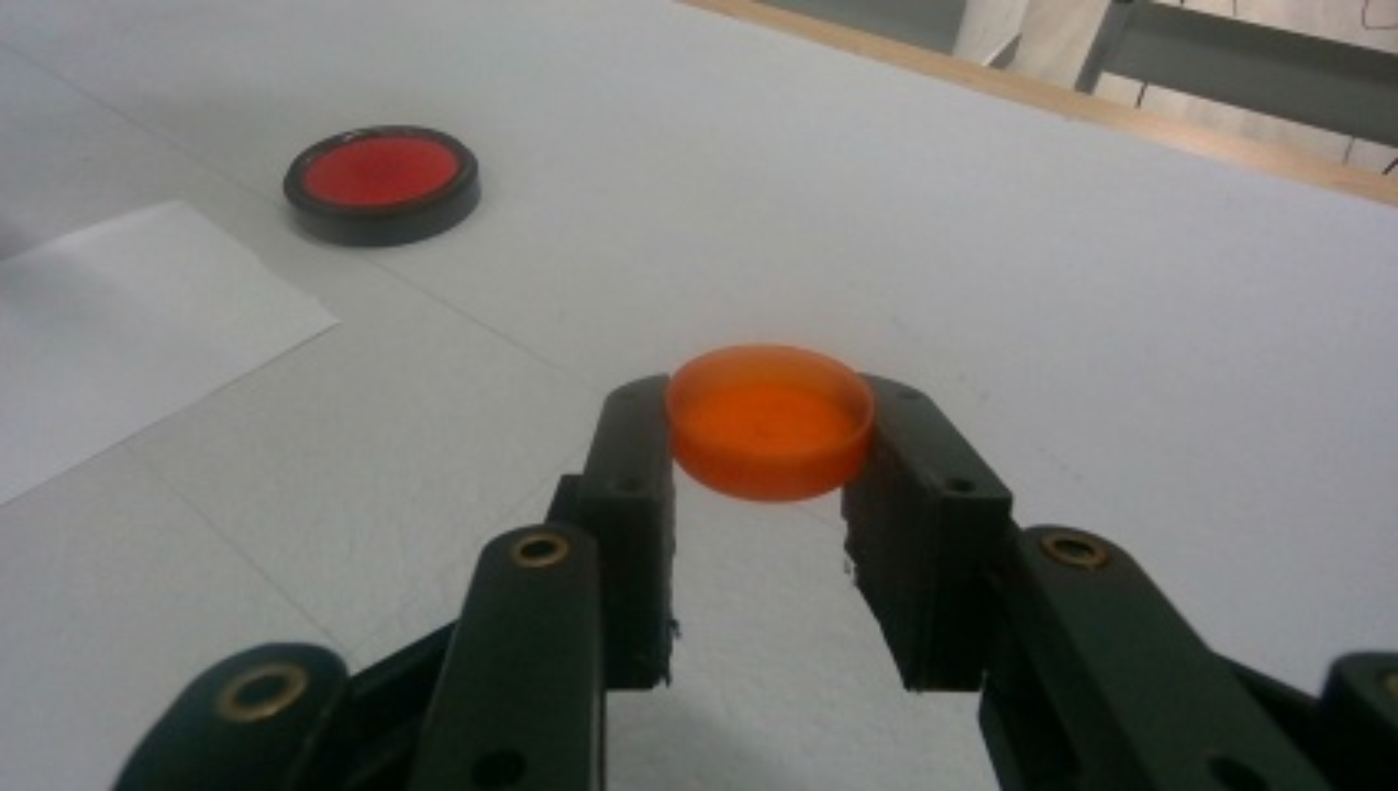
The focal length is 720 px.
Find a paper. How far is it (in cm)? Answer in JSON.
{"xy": [146, 311], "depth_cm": 22.2}
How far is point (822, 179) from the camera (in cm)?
30.2
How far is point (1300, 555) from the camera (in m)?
0.181
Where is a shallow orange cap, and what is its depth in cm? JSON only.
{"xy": [769, 403], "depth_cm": 8.6}
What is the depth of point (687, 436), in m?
0.079
